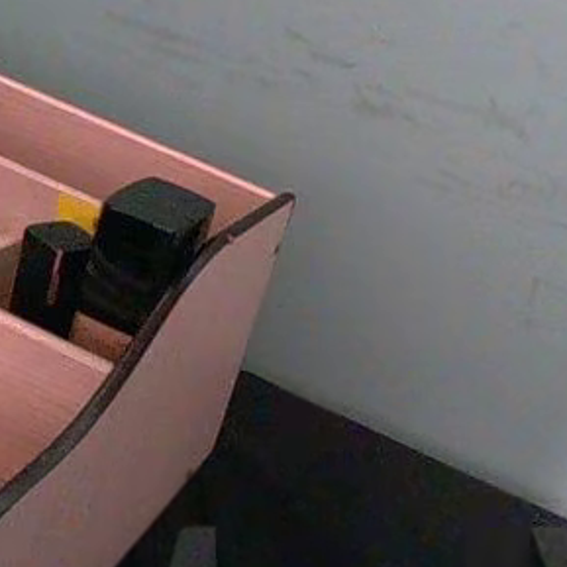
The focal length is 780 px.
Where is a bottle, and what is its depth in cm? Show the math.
Pixel: (152, 224)
Opposite edges: (93, 247), (170, 286)
Apparent size = √((170 − 93)² + (286 − 247)²) = 86 px
Physical size ≈ 2.7 cm
Depth = focal length × physical size / apparent size = 780 × 2.7 / 86 = 24.5 cm
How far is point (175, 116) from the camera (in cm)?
42.4
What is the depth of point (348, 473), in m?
0.398
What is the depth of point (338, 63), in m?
0.390
